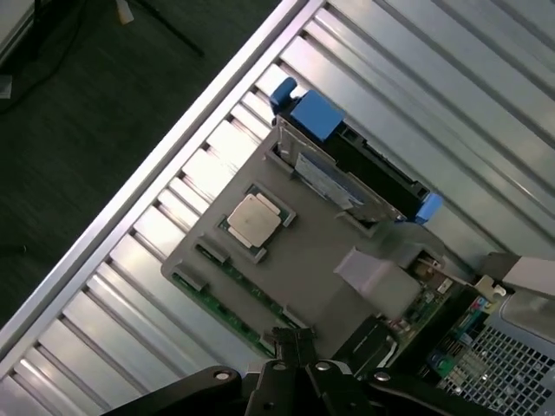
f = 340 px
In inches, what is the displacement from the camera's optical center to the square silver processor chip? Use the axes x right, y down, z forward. (-0.9, 0.3, 13.3)
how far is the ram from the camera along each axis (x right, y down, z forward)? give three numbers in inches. (-1.2, 2.8, 13.3)
